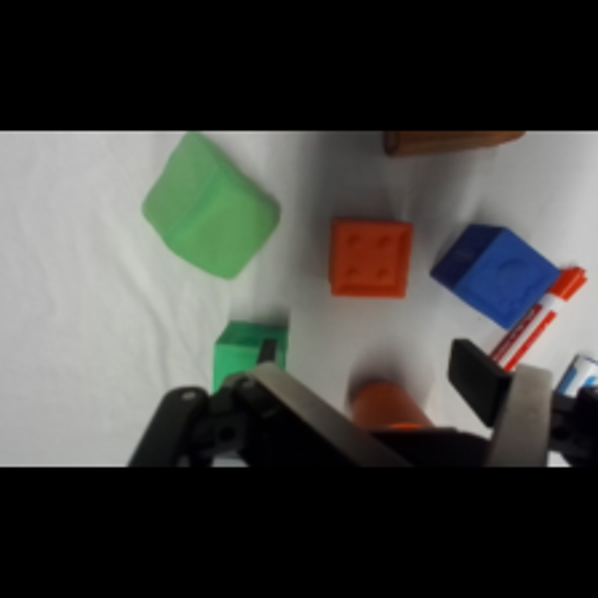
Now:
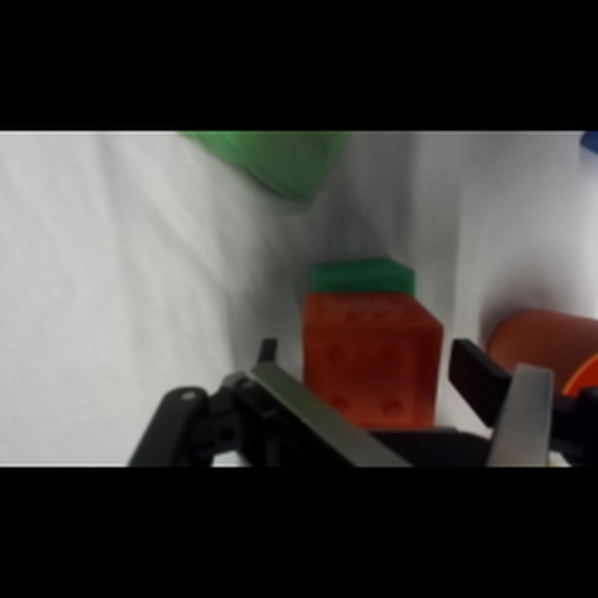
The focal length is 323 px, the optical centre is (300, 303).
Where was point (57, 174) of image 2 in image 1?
[56, 227]
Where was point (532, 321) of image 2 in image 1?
[376, 391]
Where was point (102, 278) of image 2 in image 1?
[78, 304]
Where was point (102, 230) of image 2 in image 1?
[83, 271]
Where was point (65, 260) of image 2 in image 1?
[52, 286]
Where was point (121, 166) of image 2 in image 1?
[103, 230]
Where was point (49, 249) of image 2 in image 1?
[42, 277]
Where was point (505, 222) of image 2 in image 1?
[373, 318]
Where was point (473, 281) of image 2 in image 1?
[347, 353]
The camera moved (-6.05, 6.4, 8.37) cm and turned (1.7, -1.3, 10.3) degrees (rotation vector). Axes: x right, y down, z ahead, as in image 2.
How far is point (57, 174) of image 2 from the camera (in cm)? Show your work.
In image 1: (56, 227)
Lens distortion: small
With the camera's turn undone = (56, 227) rotated by (-1.7, 1.3, -10.3) degrees = (60, 281)
Disparity in y = 281 − 174 = 107 px
Pixels from centre = 281 − 303 = -22 px
Depth = (focal length × move down − pixels from centre × move ahead) ÷ disparity = (323 × 6.4 − (-22) × 8.37) ÷ 107 = (2067.2 − (-184.14)) ÷ 107 = 2251.34 ÷ 107 = 21.0 cm
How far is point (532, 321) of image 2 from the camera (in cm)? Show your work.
In image 1: (376, 391)
Lens distortion: small
With the camera's turn undone = (376, 391) rotated by (-1.7, 1.3, -10.3) degrees = (400, 386)
Disparity in x = 400 − 532 = -132 px
Pixels from centre = 400 − 300 = 100 px
Depth = (focal length × move right − pixels from centre × move ahead) ÷ disparity = (323 × (-6.05) − 100 × 8.37) ÷ (-132) = (-1954.15 − 837) ÷ (-132) = -2791.15 ÷ (-132) = 21.1 cm
